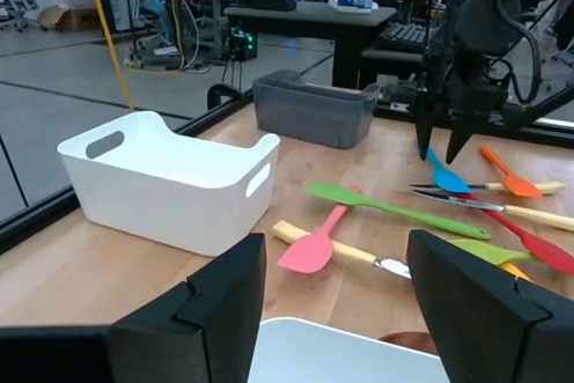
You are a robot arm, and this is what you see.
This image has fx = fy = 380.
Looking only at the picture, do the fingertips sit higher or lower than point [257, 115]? lower
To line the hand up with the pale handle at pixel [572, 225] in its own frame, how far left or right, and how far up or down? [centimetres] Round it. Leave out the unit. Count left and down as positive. (-29, 13)
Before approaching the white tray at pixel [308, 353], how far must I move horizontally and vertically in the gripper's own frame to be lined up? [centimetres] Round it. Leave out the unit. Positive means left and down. (1, 10)
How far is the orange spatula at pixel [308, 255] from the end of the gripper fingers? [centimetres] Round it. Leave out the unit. 21
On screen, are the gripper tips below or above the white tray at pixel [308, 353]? above
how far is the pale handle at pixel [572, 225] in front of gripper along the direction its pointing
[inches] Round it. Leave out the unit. 11
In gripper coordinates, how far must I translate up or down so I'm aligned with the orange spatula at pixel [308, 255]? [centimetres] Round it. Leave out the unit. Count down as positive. 11
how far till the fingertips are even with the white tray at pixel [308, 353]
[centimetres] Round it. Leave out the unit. 5
